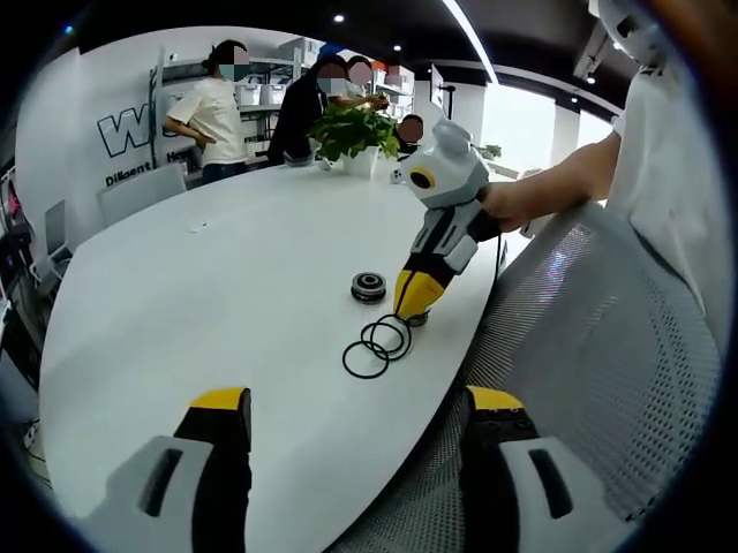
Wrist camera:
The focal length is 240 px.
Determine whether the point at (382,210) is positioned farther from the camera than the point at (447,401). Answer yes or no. yes
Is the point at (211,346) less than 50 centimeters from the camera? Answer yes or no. yes
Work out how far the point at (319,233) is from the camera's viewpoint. 45.1 centimeters
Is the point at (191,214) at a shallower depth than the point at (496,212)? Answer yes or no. no
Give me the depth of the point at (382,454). 14.8 centimeters
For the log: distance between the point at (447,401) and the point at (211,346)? 24.6 centimeters
